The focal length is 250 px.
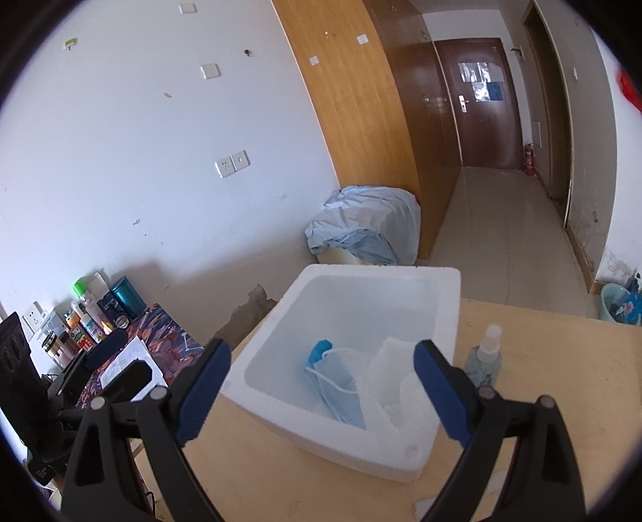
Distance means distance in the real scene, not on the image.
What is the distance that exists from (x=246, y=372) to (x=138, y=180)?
0.951m

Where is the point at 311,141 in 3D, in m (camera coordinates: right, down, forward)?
(-0.070, -0.843, 1.417)

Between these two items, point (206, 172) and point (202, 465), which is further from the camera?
point (206, 172)

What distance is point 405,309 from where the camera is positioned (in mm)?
243

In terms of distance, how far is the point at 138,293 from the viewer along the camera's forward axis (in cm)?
78.1

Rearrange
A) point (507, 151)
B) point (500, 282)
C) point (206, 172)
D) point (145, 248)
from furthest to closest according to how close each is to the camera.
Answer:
1. point (507, 151)
2. point (500, 282)
3. point (206, 172)
4. point (145, 248)

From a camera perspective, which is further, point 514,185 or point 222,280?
point 514,185

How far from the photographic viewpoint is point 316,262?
5.270 feet

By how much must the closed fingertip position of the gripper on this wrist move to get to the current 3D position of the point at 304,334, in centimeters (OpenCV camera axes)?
(-1.9, 2.8, 12.6)

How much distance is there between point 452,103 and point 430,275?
378.8cm

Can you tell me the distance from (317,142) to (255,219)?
70.8cm

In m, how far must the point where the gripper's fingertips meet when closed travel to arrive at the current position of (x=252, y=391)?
0.091

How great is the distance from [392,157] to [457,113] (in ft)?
8.267

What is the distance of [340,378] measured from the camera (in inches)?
9.98

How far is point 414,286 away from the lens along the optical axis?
0.225 meters

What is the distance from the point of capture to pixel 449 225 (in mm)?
1931

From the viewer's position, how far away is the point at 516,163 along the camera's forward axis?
2.483 meters

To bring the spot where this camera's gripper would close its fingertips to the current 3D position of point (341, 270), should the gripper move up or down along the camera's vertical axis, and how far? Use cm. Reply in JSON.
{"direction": "up", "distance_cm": 4.0}

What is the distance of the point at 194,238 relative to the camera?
0.959 m

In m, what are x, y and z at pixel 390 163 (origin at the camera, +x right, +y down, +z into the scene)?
(0.428, -0.684, 1.388)

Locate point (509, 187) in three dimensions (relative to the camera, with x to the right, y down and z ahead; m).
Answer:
(2.243, -1.024, 2.180)

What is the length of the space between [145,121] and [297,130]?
904mm

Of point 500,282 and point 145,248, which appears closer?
point 145,248

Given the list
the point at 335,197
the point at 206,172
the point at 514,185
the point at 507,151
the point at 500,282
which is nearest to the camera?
the point at 206,172

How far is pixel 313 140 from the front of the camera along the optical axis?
1428 mm

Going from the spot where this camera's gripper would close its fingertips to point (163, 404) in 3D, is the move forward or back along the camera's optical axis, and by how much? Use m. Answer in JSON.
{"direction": "back", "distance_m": 0.068}

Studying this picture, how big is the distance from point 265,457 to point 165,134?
1123 millimetres
